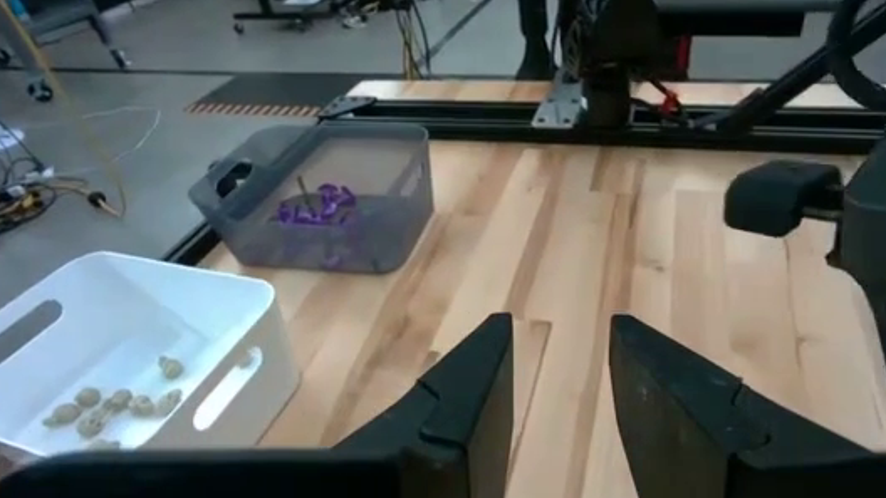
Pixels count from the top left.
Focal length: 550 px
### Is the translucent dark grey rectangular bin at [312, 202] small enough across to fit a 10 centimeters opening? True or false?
false

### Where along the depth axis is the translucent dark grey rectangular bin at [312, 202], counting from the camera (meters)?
Roughly 0.584 meters.

